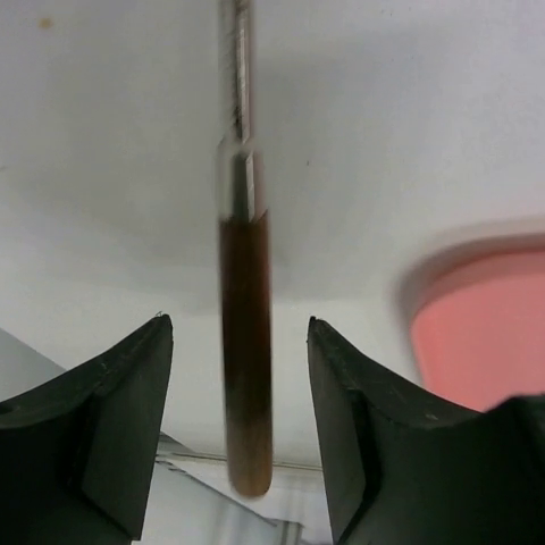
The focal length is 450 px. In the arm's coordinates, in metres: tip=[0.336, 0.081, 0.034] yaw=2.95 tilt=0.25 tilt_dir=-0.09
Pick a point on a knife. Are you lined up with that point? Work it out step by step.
Knife: pixel (246, 409)
Going straight down, the gripper lands at: (257, 269)
Offset right in the image ≈ 0.012 m, ignoring height (the point only appears left of the landing spot because of the viewpoint)
Offset up in the image ≈ 0.021 m, ignoring height (the point only appears below the landing spot because of the viewpoint)
Image right, in the arm's axes = (cos(yaw), sin(yaw)) = (cos(2.95), sin(2.95)) = (-0.982, 0.190)
Image up, in the arm's axes = (-sin(yaw), cos(yaw)) = (-0.190, -0.982)
Move = offset right × image right + offset up × image up = 0.012 × (-0.982, 0.190) + 0.021 × (-0.190, -0.982) = (-0.016, -0.018) m
Target = tip + move = (0.336, 0.081) + (-0.016, -0.018) = (0.320, 0.063) m
Distance to move = √((-0.016)² + (-0.018)²) = 0.024 m
Lined up (within 0.02 m)? 0.024 ≥ 0.02, so no
